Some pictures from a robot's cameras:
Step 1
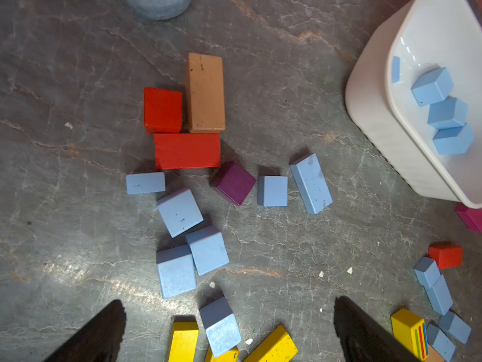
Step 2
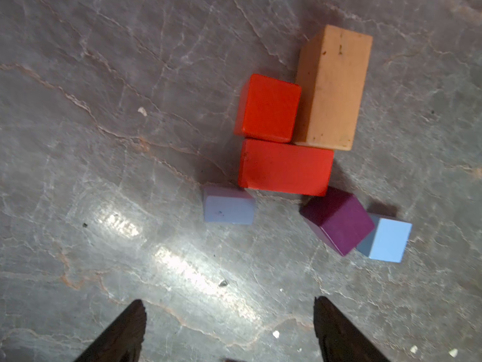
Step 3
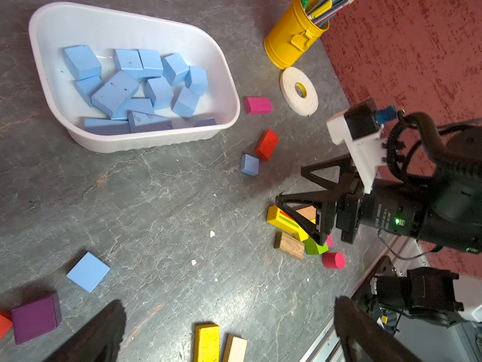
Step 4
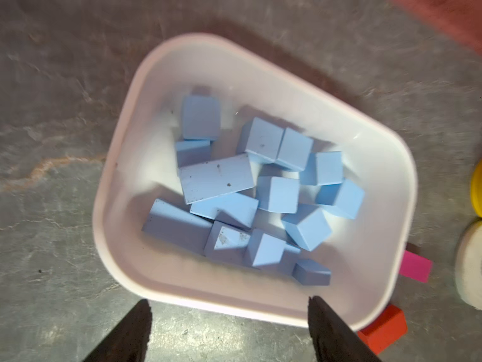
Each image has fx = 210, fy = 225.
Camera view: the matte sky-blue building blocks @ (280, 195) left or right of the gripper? right
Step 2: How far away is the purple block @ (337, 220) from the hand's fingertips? 8.3 cm
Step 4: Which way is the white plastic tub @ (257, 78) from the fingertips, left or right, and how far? 2.1 cm right
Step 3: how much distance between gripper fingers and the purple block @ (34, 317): 21.3 cm
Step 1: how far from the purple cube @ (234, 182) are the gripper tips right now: 11.3 cm
